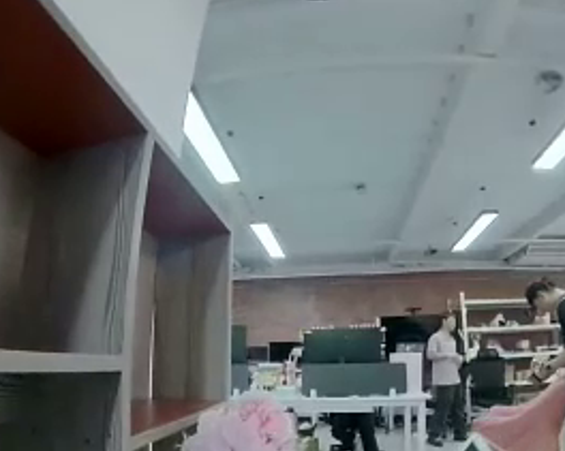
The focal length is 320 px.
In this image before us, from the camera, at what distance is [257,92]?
7.927ft

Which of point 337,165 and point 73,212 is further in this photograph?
point 337,165

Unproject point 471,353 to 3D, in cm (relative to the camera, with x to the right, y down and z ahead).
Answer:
(286.8, 179.3, 412.8)

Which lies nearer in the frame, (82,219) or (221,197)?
(82,219)

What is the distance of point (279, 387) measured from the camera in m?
2.331

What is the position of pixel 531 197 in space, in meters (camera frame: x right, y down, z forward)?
(3.038, -0.498, 3.490)

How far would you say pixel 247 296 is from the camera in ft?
15.881

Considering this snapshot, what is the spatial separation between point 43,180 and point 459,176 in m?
3.669

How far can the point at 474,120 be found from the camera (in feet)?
8.286

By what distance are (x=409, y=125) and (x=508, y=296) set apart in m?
3.494

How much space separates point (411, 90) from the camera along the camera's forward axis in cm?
233.2

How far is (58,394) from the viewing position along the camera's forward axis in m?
0.210

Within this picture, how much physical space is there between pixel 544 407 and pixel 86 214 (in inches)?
106.93

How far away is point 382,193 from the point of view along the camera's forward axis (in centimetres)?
367.8

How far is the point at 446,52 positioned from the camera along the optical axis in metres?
1.984

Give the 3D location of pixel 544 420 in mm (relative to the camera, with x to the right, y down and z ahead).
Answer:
(1884, 1253, 1604)

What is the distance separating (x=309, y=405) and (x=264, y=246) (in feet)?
9.077

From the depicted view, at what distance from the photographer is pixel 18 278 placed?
0.258 meters

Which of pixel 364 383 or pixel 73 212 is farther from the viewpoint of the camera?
pixel 364 383

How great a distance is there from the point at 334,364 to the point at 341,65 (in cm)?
208.1

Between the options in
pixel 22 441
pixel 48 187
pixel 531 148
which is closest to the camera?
pixel 22 441

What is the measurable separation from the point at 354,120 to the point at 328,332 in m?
1.743

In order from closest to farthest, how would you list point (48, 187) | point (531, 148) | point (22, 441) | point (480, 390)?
point (22, 441)
point (48, 187)
point (531, 148)
point (480, 390)
